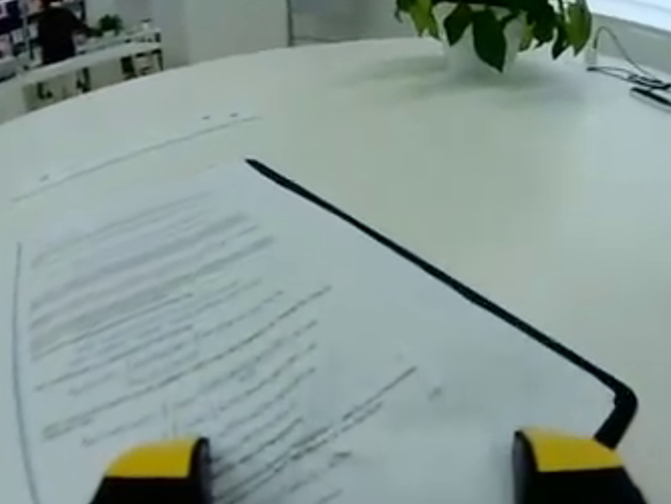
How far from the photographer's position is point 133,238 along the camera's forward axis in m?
0.227

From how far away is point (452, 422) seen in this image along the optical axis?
0.406ft

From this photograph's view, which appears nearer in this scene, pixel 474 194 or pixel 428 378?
pixel 428 378

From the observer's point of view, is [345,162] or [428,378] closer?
[428,378]

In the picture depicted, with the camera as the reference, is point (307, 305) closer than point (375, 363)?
No

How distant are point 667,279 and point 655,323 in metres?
0.047

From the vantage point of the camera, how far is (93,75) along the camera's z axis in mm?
3770

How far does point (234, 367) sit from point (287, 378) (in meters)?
0.020

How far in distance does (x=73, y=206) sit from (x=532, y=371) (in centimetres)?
33.5

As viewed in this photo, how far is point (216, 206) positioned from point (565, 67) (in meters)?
0.974

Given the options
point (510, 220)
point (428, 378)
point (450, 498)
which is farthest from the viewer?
point (510, 220)

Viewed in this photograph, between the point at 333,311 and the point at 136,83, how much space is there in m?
0.844

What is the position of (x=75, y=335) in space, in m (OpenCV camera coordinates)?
(-0.117, 0.038, 0.162)

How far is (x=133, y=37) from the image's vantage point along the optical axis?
4.060 metres

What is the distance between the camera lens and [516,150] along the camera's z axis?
352 mm

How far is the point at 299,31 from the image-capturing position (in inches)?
129.55

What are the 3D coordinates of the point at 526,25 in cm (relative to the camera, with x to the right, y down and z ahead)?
(33.7, -40.7, 62.4)

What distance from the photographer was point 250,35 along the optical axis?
8.365ft

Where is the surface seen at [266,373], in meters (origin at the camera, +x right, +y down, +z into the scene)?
(-0.025, 0.043, 0.146)

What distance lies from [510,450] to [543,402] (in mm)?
24

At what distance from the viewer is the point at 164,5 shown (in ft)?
7.795

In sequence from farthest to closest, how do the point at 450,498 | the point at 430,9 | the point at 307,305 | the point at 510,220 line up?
the point at 430,9 → the point at 510,220 → the point at 307,305 → the point at 450,498

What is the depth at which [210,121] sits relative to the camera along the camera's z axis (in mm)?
457
